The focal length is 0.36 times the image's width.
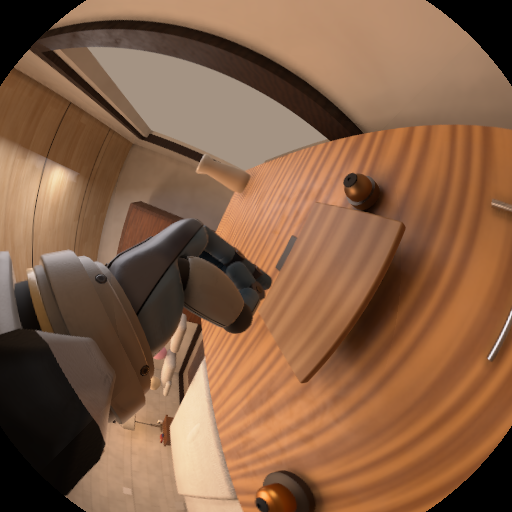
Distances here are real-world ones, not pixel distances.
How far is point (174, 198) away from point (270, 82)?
3.069m

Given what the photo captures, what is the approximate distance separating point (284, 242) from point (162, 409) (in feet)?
16.649

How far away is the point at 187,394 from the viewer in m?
1.398

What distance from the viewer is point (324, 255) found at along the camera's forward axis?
0.562 feet

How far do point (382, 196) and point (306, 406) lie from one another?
260mm

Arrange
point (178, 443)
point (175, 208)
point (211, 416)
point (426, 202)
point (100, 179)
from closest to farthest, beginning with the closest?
point (426, 202) → point (211, 416) → point (178, 443) → point (100, 179) → point (175, 208)

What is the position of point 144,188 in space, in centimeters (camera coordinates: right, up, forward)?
(-195.6, 118.4, 269.5)

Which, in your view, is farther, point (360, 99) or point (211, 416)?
point (211, 416)

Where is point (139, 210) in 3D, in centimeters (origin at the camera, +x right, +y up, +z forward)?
(-161.8, 63.2, 216.9)

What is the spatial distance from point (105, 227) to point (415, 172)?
155.37 inches

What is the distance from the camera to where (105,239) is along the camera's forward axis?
8.917ft

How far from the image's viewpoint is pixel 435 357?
0.252 ft

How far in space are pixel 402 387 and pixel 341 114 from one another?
1.770 ft

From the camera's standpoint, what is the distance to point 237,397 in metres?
0.277

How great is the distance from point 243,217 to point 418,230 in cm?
55.4

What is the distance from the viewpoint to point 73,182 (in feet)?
4.177

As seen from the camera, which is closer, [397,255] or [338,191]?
[397,255]

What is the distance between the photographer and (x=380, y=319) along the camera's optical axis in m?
0.137

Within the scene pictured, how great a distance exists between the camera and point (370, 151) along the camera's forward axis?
20.4 cm

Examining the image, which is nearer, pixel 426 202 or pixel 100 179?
pixel 426 202

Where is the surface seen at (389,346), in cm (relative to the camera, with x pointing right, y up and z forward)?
(11.6, -7.8, 11.8)

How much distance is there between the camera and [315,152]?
34.5 centimetres

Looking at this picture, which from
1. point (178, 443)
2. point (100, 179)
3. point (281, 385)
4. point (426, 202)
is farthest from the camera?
point (100, 179)
